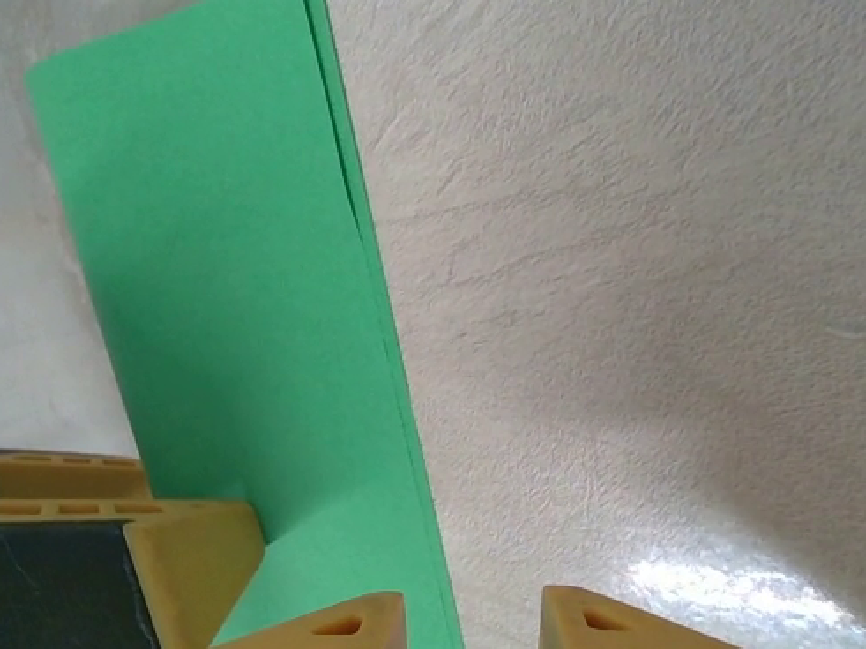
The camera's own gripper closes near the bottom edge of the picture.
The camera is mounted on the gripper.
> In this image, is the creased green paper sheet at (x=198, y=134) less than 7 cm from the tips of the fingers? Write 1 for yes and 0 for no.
0
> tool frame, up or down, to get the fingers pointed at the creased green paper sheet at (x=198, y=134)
up
